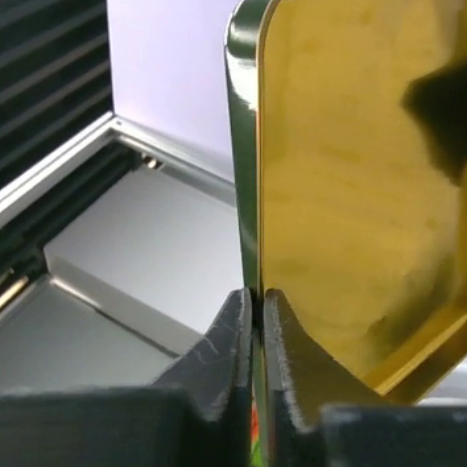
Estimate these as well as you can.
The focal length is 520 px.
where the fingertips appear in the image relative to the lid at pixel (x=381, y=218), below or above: below
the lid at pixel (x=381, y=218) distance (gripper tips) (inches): 3.1
